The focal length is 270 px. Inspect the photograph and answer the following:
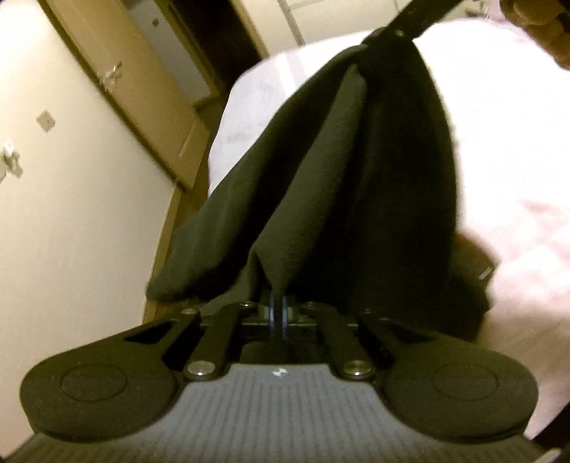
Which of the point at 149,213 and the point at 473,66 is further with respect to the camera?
the point at 149,213

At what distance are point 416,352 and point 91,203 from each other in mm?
1516

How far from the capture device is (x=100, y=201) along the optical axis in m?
1.194

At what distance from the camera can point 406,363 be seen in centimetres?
6.1

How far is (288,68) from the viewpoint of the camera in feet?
2.865

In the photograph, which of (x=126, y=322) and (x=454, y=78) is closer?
(x=454, y=78)

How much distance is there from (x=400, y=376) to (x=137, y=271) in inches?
60.79

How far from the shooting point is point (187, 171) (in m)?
2.062

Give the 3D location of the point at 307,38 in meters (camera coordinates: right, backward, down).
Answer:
(0.164, -1.578, -1.492)

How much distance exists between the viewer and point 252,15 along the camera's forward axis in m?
1.434

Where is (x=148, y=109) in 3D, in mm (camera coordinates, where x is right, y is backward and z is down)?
(-1074, -1695, -989)

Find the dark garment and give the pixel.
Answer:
(356, 171)

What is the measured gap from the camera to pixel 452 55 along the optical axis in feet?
2.108

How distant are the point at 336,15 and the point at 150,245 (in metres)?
2.073

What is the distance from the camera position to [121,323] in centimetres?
108.0

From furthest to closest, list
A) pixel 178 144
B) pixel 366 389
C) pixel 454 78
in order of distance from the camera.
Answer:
1. pixel 178 144
2. pixel 454 78
3. pixel 366 389

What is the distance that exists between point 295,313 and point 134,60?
7.565 feet

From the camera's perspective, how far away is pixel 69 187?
3.228 feet
